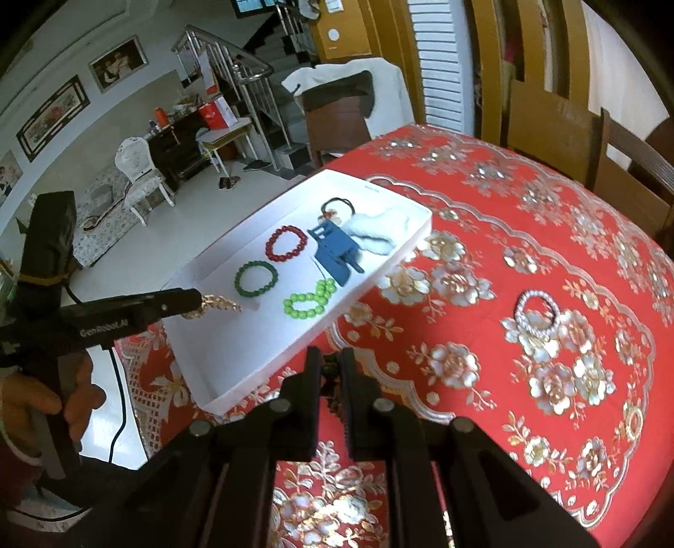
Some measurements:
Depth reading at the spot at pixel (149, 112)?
Looks like 2.43 m.
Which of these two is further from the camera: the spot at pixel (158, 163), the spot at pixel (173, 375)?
The more distant is the spot at pixel (158, 163).
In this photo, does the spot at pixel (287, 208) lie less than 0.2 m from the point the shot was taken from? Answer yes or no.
no
